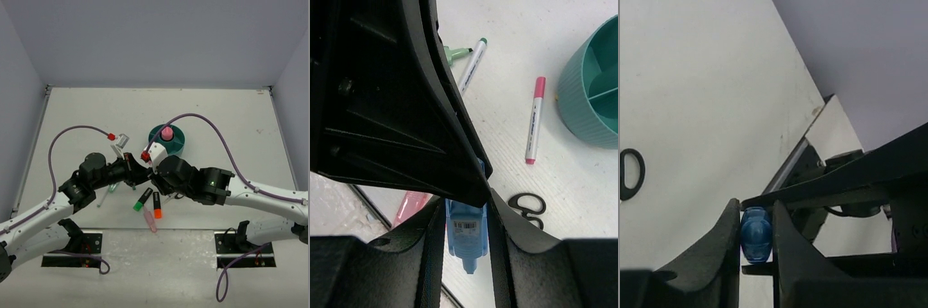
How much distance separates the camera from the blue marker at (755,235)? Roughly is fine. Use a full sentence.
The blue marker at (755,235) is at a depth of 13 cm.
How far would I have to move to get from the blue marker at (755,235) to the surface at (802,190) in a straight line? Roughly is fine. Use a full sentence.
The distance of the blue marker at (755,235) from the surface at (802,190) is about 3 cm.
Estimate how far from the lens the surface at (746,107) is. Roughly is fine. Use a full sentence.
The distance from the camera to the surface at (746,107) is 52 cm.
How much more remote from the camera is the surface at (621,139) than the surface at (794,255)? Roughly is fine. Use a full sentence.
The distance from the camera to the surface at (621,139) exceeds that to the surface at (794,255) by 26 cm.
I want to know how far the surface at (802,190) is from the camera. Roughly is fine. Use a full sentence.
The distance between the lens and the surface at (802,190) is 15 cm.
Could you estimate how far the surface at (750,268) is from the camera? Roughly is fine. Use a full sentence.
From the lens, the surface at (750,268) is about 15 cm away.
